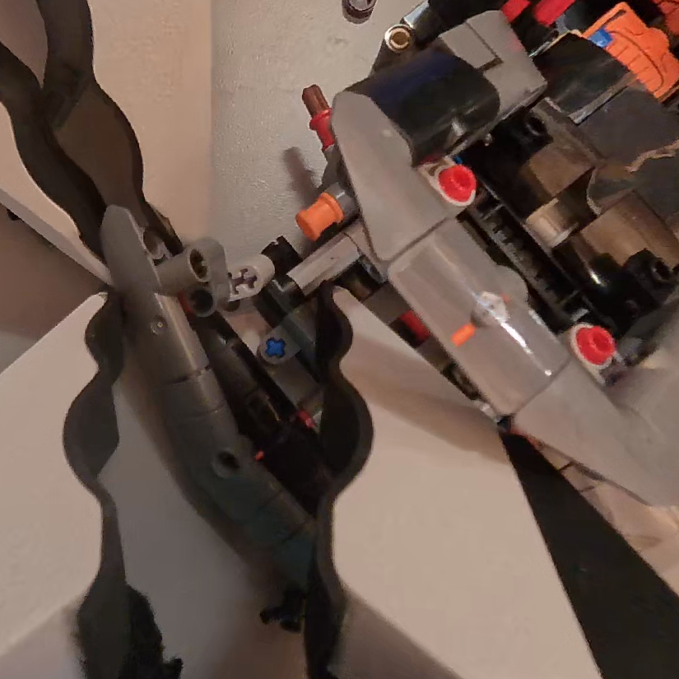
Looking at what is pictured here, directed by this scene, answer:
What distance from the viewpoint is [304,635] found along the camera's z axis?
0.158 meters

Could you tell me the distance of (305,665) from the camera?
0.509 feet

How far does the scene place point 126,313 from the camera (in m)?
0.138

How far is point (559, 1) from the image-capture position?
0.140 meters

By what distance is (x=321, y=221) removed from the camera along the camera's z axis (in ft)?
0.482

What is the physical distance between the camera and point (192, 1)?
0.358ft

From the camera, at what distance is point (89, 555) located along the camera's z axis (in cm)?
6.9
